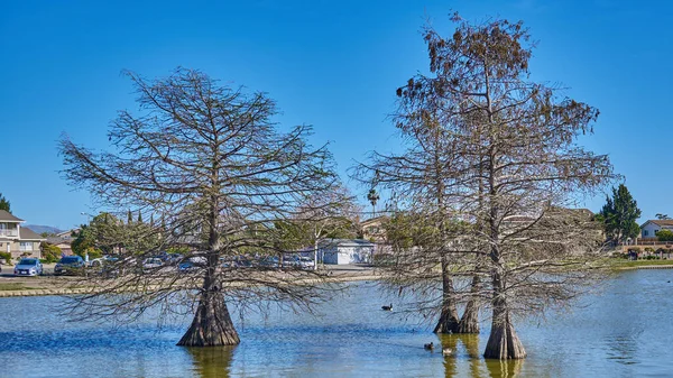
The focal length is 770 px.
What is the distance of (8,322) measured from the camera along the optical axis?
30.5 metres

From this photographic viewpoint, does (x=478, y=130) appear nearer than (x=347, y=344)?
Yes

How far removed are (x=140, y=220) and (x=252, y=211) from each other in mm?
3424

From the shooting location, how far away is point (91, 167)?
22859 mm

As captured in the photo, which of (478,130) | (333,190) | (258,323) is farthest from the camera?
(258,323)

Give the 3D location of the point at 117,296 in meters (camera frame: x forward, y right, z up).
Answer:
(23.86, -6.82, -3.35)

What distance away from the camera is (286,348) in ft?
77.8

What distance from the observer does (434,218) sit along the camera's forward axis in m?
20.4

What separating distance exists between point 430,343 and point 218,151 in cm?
862

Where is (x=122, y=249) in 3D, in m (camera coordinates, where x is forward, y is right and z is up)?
(23.98, -6.68, -1.89)

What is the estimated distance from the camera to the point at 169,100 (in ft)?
75.3

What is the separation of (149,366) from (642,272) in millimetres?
60475

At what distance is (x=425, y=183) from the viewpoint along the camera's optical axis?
22.4 m

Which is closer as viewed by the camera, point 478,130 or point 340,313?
point 478,130

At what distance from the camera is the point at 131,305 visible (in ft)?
74.0

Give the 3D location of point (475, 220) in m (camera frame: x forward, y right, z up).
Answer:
(20.66, 3.73, -0.85)

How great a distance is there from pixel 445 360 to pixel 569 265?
4226 mm

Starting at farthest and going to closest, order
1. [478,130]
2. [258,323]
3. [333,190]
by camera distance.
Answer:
[258,323], [333,190], [478,130]

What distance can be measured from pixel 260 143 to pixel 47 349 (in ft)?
30.2

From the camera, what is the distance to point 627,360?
21062 millimetres

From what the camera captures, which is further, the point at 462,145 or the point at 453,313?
the point at 453,313

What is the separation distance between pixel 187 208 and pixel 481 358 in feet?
31.6

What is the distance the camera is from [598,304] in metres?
36.9
